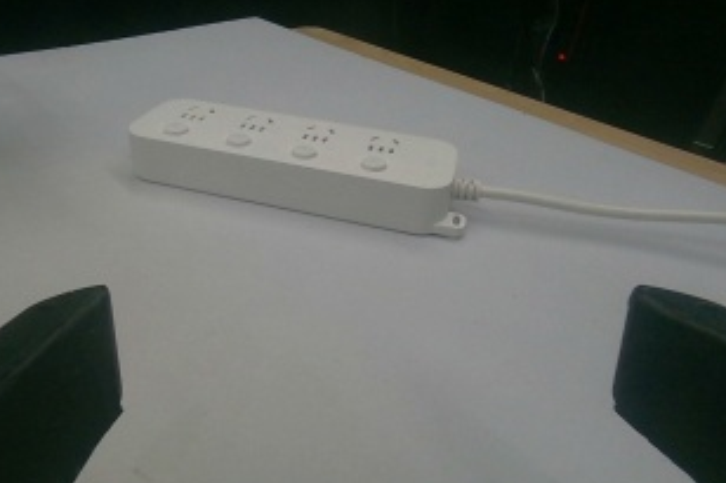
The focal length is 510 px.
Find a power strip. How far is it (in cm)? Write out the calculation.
Location: (293, 163)
Edge pixels: (131, 135), (449, 191)
Size in pixels = √((449 - 131)² + (191 - 135)²) = 323 px
Physical size ≈ 19.2 cm
Depth = focal length · physical size / size in pixels = 510 · 19.2 / 323 = 30.3 cm
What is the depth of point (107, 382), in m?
0.09
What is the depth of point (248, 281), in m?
0.26
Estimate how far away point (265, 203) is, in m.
0.31
